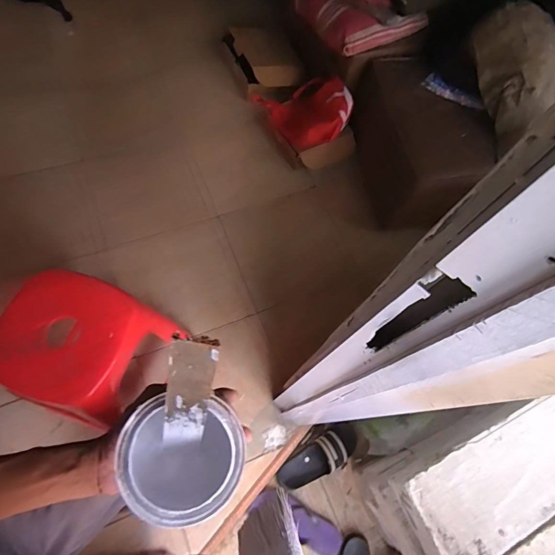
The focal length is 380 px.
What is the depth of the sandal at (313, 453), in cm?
112.6
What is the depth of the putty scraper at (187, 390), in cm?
31.1
